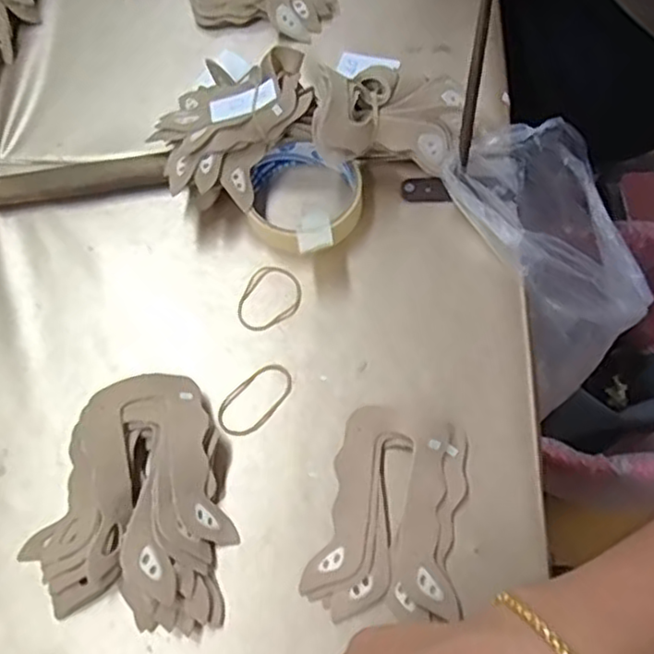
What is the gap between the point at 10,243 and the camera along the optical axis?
0.51 meters

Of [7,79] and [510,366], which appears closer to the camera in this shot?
[510,366]

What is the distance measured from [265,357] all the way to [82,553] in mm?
161

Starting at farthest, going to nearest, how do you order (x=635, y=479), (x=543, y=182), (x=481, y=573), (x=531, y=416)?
(x=635, y=479)
(x=543, y=182)
(x=531, y=416)
(x=481, y=573)

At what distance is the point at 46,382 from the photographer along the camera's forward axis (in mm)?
456

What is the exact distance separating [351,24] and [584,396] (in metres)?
0.55

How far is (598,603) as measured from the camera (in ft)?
0.84

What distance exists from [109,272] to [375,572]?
0.908 ft

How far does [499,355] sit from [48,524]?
0.30m

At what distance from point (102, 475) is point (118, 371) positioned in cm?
7.7

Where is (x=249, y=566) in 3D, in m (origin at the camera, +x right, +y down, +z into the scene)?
(-0.045, 0.140, 0.400)

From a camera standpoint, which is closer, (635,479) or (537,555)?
(537,555)

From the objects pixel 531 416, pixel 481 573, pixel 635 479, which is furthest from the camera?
pixel 635 479

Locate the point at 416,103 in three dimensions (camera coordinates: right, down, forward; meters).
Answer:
(0.062, -0.155, 0.476)

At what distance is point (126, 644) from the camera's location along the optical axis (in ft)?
1.26

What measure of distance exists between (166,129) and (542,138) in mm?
282

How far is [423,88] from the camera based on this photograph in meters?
0.49

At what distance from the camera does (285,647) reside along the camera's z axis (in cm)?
37.8

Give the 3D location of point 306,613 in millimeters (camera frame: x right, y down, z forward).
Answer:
(-12, 161, 385)

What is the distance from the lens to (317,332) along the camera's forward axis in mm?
461

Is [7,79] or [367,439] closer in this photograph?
[367,439]

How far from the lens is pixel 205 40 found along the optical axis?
23.34 inches

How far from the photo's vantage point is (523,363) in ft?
1.47
